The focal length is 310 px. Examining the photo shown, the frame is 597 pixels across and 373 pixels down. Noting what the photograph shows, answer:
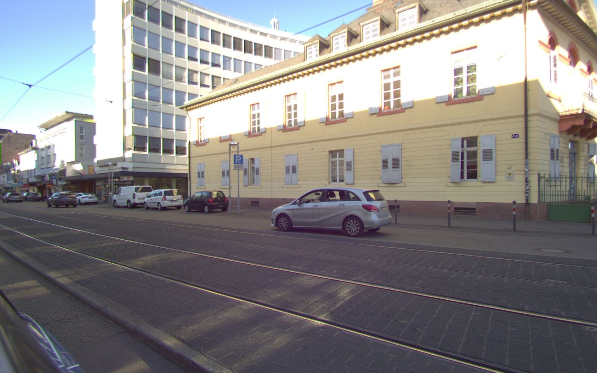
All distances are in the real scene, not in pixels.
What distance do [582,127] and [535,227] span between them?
7.09 m

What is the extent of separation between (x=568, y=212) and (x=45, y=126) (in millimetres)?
79129

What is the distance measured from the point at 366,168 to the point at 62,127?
58.6 metres

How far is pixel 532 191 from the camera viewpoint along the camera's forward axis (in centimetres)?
1274

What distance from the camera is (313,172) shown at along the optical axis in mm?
19765

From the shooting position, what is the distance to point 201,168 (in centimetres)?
2755

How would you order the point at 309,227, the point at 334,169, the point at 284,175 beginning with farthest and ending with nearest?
the point at 284,175
the point at 334,169
the point at 309,227

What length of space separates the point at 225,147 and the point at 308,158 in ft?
28.4

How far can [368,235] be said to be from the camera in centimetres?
917

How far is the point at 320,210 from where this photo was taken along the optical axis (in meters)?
10.1

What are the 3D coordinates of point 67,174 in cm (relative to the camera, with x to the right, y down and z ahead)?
(-3841, -183, 5272)

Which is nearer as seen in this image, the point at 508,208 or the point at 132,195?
the point at 508,208

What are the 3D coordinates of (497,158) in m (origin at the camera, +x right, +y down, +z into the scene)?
(8.88, -1.12, 13.51)

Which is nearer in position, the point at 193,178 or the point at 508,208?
the point at 508,208

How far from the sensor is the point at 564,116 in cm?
1375

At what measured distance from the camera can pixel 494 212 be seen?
1355 cm

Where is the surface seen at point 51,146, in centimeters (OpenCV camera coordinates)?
(-4566, -710, 5836)

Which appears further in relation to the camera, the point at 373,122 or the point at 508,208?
the point at 373,122

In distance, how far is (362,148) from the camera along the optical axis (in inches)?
692

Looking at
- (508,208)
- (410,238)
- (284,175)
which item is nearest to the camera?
(410,238)

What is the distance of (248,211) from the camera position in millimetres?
21091

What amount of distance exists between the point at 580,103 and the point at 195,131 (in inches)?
1043

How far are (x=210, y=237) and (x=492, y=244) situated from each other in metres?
7.79
